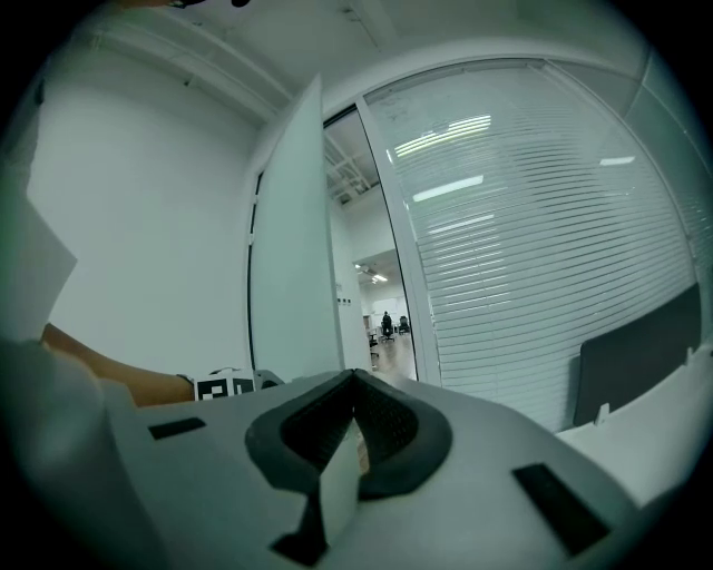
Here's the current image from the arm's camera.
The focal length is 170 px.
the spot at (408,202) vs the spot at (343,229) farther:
The spot at (343,229).
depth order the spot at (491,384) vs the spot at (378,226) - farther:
The spot at (378,226).
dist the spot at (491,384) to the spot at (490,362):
6cm.
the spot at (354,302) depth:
266cm.
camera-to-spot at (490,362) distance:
34cm.
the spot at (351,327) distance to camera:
242cm.
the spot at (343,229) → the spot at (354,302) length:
126cm.
